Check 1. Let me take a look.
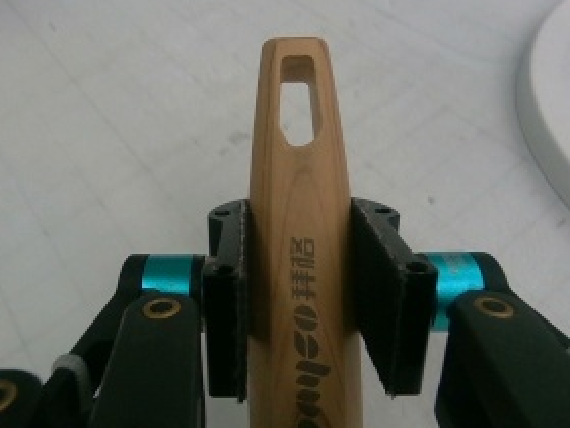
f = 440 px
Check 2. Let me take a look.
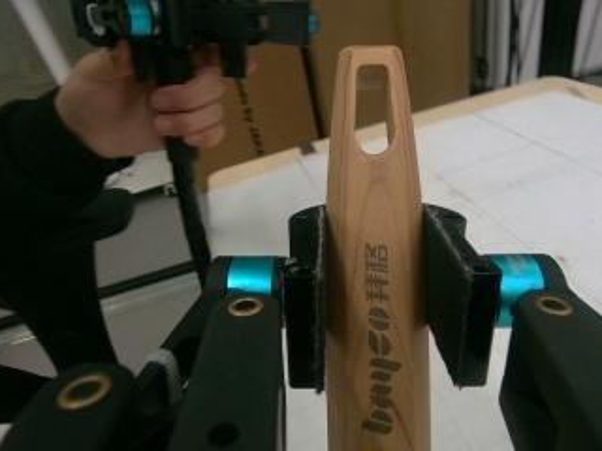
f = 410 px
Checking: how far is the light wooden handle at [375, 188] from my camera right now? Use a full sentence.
The estimated depth of the light wooden handle at [375, 188] from the camera is 8.2 cm.
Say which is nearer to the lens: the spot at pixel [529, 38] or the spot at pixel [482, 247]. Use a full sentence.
In the comparison between the spot at pixel [529, 38] and the spot at pixel [482, 247], the closer to the camera is the spot at pixel [482, 247].
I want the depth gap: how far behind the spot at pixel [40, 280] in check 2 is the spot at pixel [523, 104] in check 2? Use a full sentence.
Behind the spot at pixel [40, 280] in check 2, at a greater camera distance, sits the spot at pixel [523, 104] in check 2, by 12.2 cm.
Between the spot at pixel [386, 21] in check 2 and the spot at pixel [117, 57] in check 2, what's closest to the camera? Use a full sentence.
The spot at pixel [386, 21] in check 2 and the spot at pixel [117, 57] in check 2 differ in depth, and the closer of them is the spot at pixel [117, 57] in check 2.
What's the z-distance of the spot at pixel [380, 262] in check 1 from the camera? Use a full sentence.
From where the picture was taken, the spot at pixel [380, 262] in check 1 is about 7.9 cm away.
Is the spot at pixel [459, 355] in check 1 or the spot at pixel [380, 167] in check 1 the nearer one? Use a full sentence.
Of the spot at pixel [459, 355] in check 1 and the spot at pixel [380, 167] in check 1, the lower depth value goes to the spot at pixel [459, 355] in check 1.
